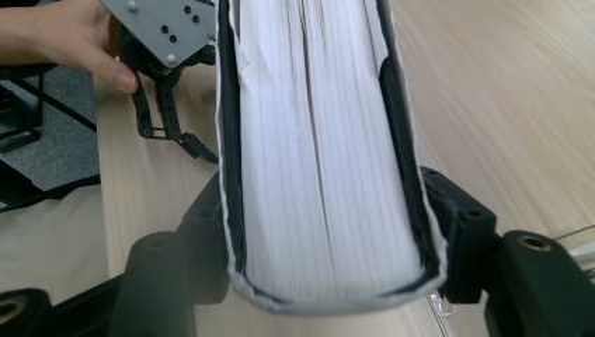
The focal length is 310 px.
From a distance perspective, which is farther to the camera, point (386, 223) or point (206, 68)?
point (206, 68)

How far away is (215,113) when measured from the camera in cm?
32.5

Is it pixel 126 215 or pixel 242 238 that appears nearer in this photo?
pixel 242 238

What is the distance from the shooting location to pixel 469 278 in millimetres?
76

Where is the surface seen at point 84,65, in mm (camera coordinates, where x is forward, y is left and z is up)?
(231, 162, 78)

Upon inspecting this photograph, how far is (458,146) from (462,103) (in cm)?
5.2

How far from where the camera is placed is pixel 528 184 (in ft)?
0.90

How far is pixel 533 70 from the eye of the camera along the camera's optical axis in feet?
1.05

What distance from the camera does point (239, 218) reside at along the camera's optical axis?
0.08 metres

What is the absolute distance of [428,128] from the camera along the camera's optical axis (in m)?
0.30

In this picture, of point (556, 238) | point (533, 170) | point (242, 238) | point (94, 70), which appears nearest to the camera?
point (242, 238)

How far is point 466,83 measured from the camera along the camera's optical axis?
319mm

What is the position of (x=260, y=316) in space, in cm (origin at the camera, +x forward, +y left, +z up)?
(24.4, 2.9, -11.9)

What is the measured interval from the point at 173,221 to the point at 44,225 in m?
0.17

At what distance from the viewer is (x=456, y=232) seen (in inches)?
2.89

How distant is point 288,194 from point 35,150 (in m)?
1.30

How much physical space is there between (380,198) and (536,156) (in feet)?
0.92

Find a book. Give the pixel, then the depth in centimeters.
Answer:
(316, 141), 9.6 centimeters
